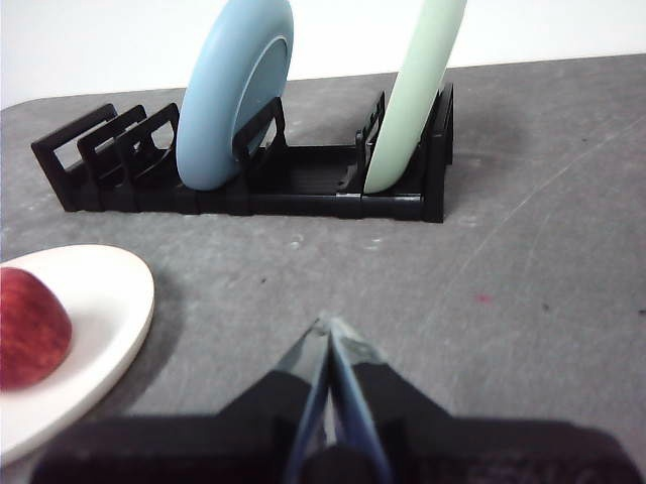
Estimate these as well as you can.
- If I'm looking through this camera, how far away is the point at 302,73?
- About 0.788 m.
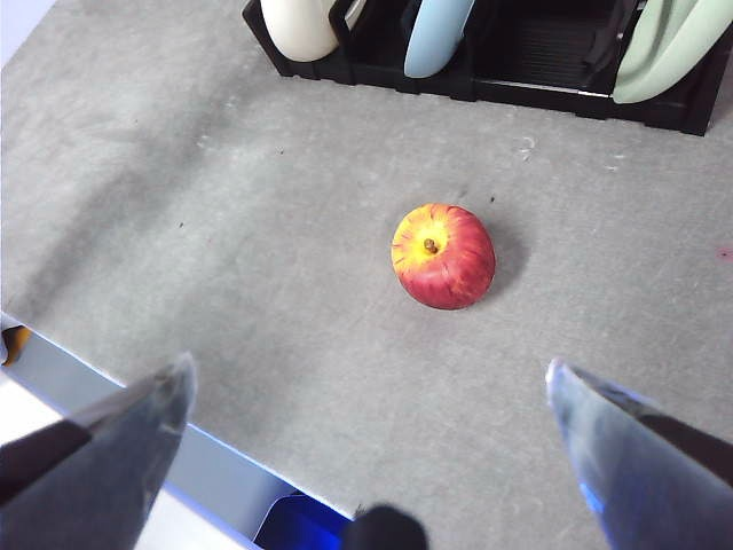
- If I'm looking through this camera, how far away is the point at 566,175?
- About 0.399 m.
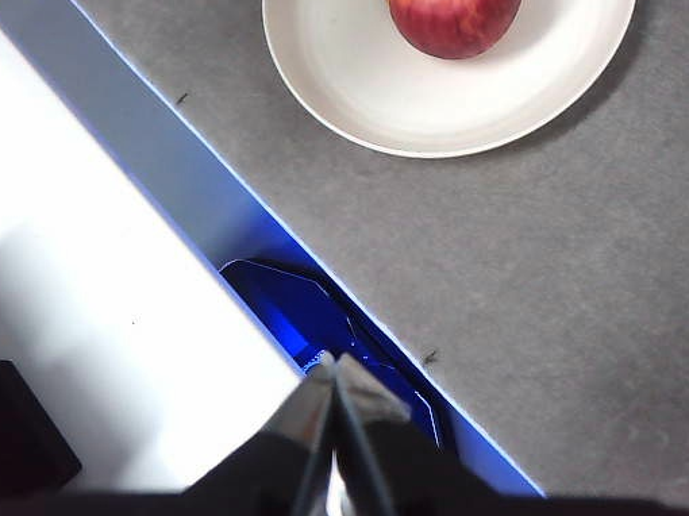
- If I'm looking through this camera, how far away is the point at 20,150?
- About 0.402 m.
